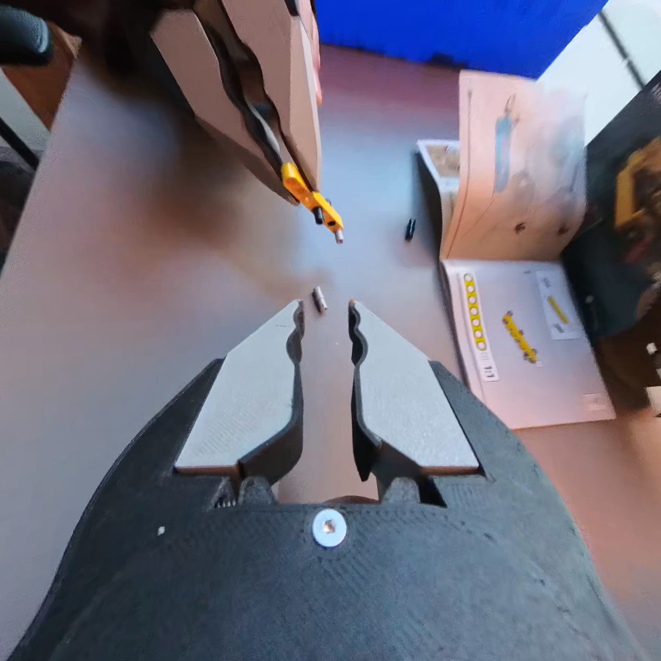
Comparing how far the loose grey pin at [319, 299] and the beam at [311, 200] are from the camera, the farther is the loose grey pin.
Looking at the black pin at [410, 228] and the spot at [465, 503], the one further back is the black pin at [410, 228].
The open instruction booklet at [522, 344] has a depth from the camera of 199 millimeters.
